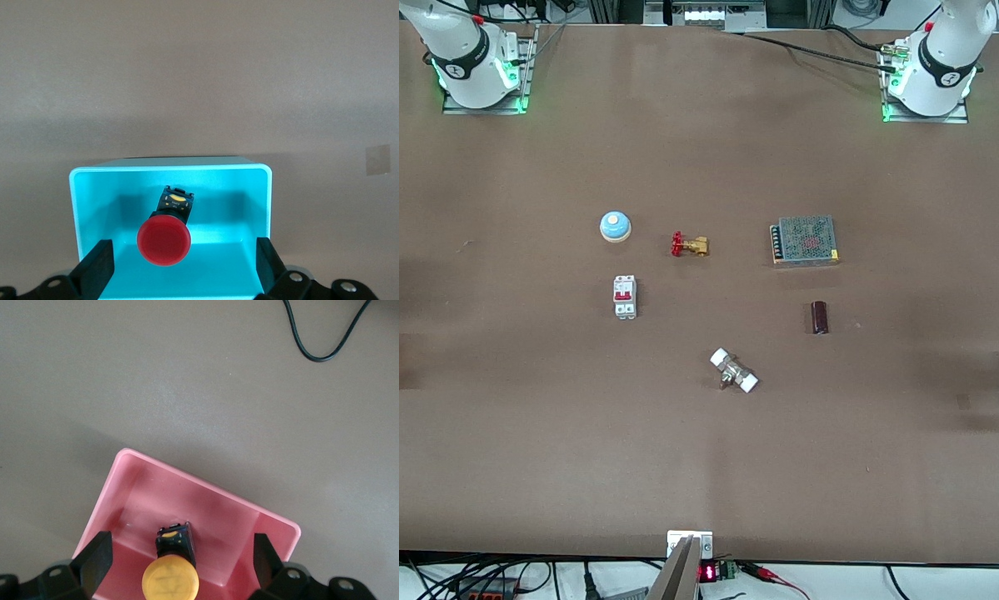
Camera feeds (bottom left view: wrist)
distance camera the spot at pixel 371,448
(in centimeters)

Roughly 24.7 cm.

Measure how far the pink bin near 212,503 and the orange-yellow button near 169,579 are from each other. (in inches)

About 3.6 in.

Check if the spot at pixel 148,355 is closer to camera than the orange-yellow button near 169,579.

No.

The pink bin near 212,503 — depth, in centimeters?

Depth: 24.1 cm.

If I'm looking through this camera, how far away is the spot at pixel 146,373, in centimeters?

It's about 23.6 cm away.

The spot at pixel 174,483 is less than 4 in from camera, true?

No.

